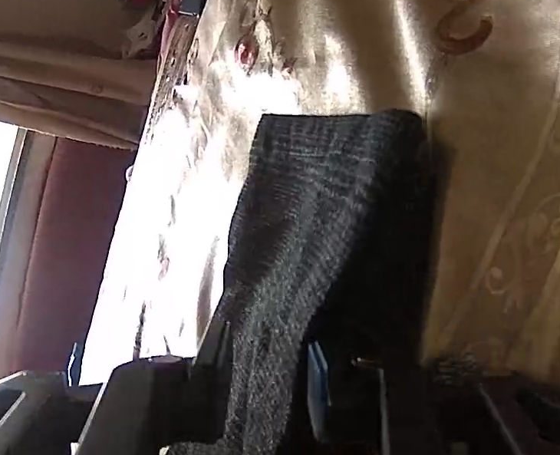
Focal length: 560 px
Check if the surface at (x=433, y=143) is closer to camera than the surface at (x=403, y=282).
no
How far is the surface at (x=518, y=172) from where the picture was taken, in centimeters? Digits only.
12.0
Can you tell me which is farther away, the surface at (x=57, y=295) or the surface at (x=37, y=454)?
surface at (x=57, y=295)
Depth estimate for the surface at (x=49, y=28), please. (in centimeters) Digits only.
202.3
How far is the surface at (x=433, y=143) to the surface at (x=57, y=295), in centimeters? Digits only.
228.2
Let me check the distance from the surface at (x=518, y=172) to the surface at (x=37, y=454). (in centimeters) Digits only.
10.9
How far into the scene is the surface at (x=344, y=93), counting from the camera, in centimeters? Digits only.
22.0
